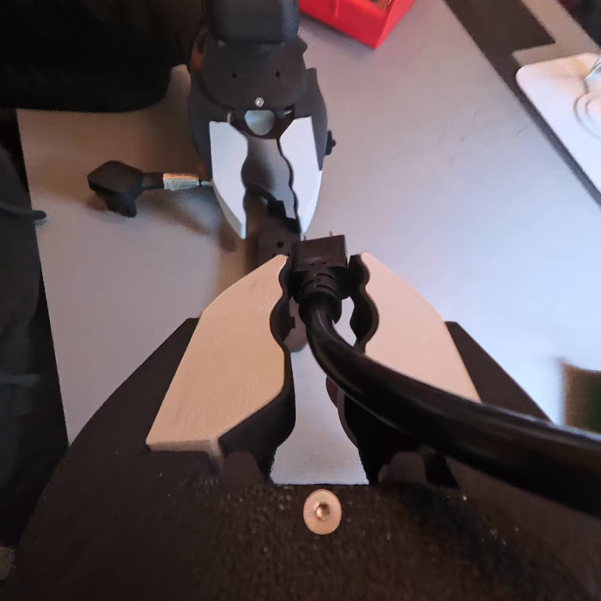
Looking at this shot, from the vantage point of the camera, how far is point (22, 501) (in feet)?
1.020

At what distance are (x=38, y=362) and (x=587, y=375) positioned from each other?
47.6 centimetres

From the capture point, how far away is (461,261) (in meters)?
0.318

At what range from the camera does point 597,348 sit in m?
0.300

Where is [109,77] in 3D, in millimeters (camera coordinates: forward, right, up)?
(334, -193, 231)

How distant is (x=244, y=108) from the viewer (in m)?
0.230

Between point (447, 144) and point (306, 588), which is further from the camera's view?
point (447, 144)

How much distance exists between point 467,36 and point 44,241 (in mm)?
570

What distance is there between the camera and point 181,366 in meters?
0.081

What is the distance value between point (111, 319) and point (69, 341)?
0.033 metres

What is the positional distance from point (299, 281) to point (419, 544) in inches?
3.63

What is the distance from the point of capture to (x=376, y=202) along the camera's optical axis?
1.089 ft

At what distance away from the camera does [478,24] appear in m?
0.423

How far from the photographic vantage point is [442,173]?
1.138ft

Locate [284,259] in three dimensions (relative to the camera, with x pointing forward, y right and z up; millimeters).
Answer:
(118, -5, 16)

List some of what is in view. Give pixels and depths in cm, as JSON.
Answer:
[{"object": "strip", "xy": [274, 242], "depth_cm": 29.7}, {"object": "red bin", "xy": [393, 9], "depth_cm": 34.3}, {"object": "black plug", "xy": [319, 248], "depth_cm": 13.8}]

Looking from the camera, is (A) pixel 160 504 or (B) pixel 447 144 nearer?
(A) pixel 160 504
